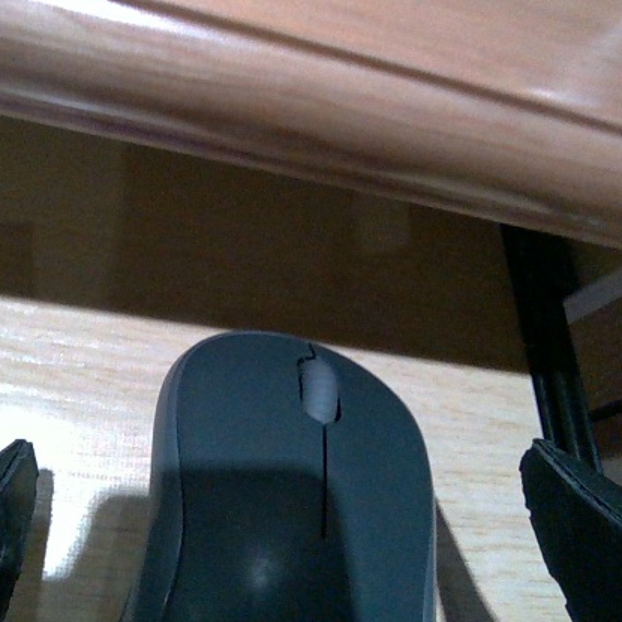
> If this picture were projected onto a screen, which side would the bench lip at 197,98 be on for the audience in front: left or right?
left
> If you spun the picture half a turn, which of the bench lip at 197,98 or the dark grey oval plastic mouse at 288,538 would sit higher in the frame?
the dark grey oval plastic mouse
